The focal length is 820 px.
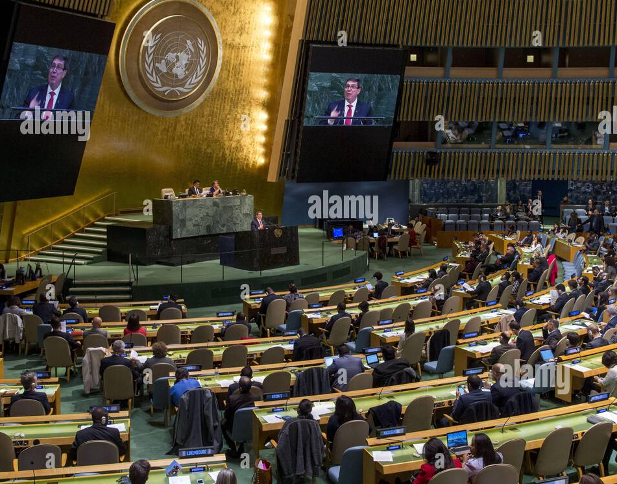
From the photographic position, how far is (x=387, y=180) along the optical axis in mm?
28508

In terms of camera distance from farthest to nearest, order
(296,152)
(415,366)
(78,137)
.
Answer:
1. (296,152)
2. (78,137)
3. (415,366)

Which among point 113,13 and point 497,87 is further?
point 497,87

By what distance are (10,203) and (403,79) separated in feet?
40.1

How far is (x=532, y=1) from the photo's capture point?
25.7 m

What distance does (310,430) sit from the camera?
8.07 m

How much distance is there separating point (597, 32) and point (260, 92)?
10765mm

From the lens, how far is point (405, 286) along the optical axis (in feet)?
58.7

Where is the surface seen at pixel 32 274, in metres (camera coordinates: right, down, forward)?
(-5.81, 0.68, 17.49)

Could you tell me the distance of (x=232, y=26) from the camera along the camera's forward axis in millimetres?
23823

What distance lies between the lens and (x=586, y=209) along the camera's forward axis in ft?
93.6

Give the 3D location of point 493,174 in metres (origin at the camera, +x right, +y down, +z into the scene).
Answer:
(6.28, -2.29, 27.47)

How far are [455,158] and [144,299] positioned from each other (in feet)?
45.2

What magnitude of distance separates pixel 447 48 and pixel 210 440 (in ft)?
69.7

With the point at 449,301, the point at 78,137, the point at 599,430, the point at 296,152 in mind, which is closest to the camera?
the point at 599,430

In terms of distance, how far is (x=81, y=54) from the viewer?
61.3ft

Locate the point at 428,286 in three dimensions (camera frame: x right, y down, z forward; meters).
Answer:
(2.57, 0.96, 17.36)

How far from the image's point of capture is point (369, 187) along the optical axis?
28.4 m

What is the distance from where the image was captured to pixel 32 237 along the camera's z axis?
67.7ft

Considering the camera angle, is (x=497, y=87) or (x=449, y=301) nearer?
(x=449, y=301)

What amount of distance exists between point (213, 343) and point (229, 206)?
9.23m

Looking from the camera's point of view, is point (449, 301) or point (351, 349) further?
point (449, 301)

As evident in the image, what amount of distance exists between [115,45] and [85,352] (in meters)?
11.9
